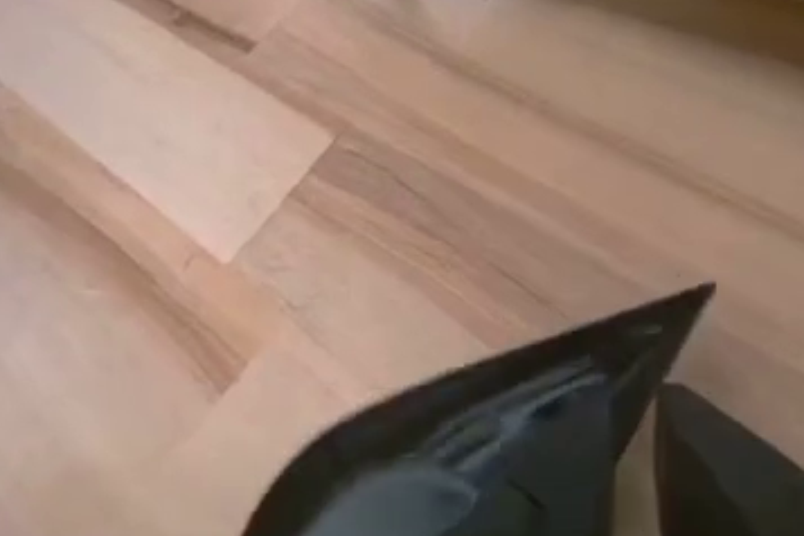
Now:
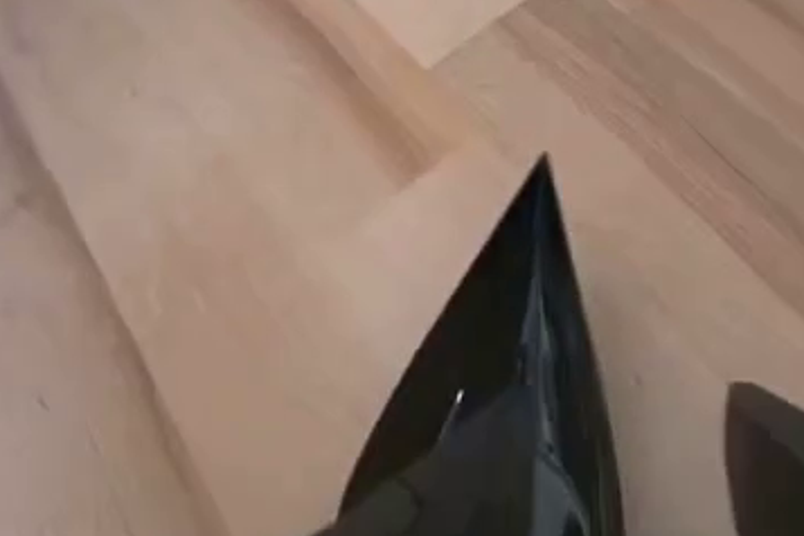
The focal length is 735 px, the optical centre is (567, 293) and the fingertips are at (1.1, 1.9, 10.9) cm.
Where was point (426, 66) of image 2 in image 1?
[226, 259]
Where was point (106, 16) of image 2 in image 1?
out of view
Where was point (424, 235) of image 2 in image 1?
[241, 449]
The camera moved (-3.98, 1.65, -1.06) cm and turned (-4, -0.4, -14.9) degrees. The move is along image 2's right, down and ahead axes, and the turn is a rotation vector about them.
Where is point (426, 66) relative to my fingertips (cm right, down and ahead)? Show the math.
In image 1: (226, 259)
Lens distortion: small
Corrected for the turn = (226, 259) rotated by (4, 0.4, 14.9) degrees = (256, 121)
Disparity in x = 256 - 426 = -170 px
Pixels from centre = 256 - 567 = -311 px
Depth = (focal length × move right - pixels from centre × move ahead) / disparity = (735 × (-3.98) - (-311) × (-1.06)) / (-170) = (-2925.3 - 329.66) / (-170) = -3254.96 / (-170) = 19.1 cm
Right of the camera = (x - centre x) × depth / focal length = (426 - 567) × 19.1 / 735 = -3.7 cm
Down from the camera = (y - centre y) × depth / focal length = (66 - 293) × 19.1 / 735 = -5.9 cm
Offset = (right, down, depth) - fingertips = (-3.7, -5.9, 19.1) - (1.1, 1.9, 10.9) = (-4.8, -7.8, 8.2) cm
Between the fingers? no
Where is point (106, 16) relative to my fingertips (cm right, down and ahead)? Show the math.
In image 1: out of view, so can't triangulate
Depth ≈ 22.0 cm
Right of the camera ≈ -14.0 cm
Down from the camera ≈ -8.4 cm
Offset = (right, down, depth) - fingertips = (-14.0, -8.4, 22.0) - (1.1, 1.9, 10.9) = (-15.1, -10.3, 11.1) cm
Between the fingers? no
